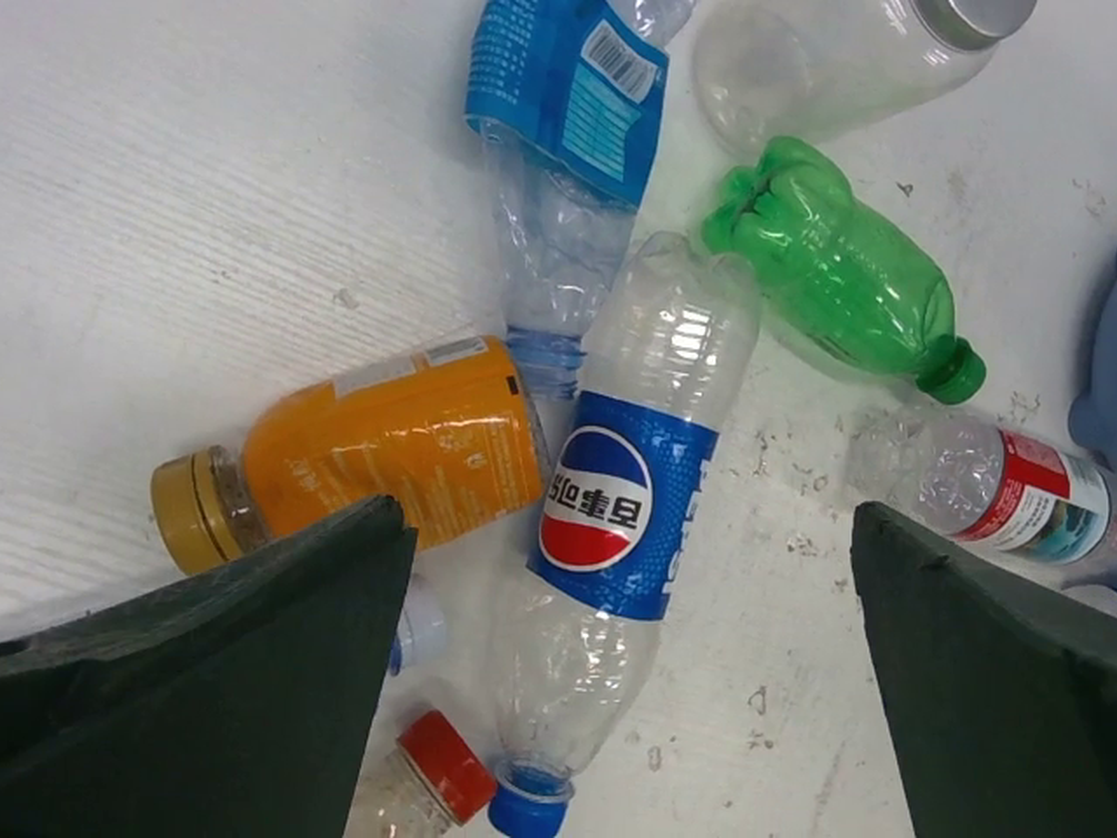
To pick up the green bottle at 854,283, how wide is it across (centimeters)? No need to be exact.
It's about 6 cm across.
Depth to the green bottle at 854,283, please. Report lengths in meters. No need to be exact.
Roughly 0.31 m from the viewpoint.
